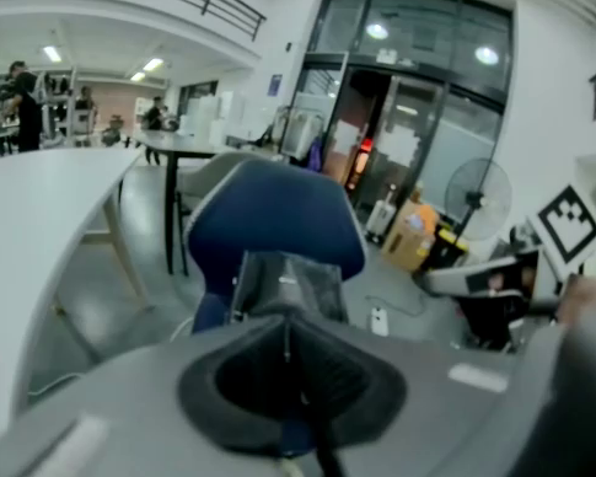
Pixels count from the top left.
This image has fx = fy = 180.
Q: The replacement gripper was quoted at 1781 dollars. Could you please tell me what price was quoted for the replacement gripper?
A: The replacement gripper was quoted at 1781 dollars.
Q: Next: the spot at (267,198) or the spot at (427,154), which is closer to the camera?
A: spot at (267,198)
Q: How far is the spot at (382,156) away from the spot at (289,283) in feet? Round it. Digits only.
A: 10
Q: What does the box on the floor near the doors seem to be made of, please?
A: It seems to be cardboard.
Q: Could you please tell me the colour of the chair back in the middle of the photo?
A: Dark blue.
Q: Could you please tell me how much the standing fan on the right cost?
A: The photo can't show its price.
